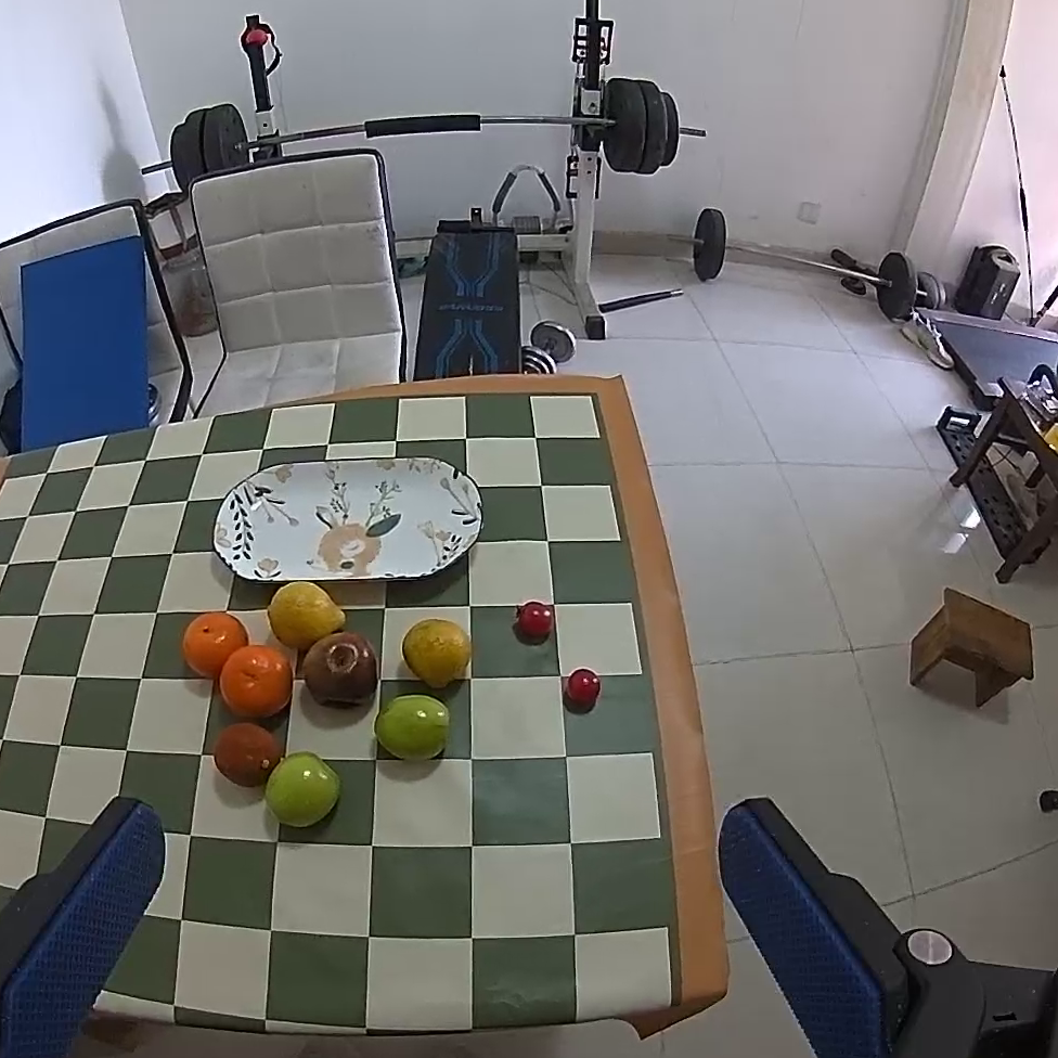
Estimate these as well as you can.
What distance separates the small wooden stool near (972, 635) from the camera? Use cm. Roughly is fine. Say it as you would aloud.
One hundred thirteen centimetres
What distance separates the oval plate near (351, 518) from the camera? Use cm. Roughly is fine. Say it as you would aloud.
Sixty-nine centimetres
What distance separates the dark brown fruit near (339, 670) from the camera? Use cm. Roughly is fine. Say it as you would aloud.
Fifty-five centimetres
wondering how long the oval plate near (351, 518) is
Use cm. Roughly is fine. Say it as you would aloud.
Twenty-eight centimetres
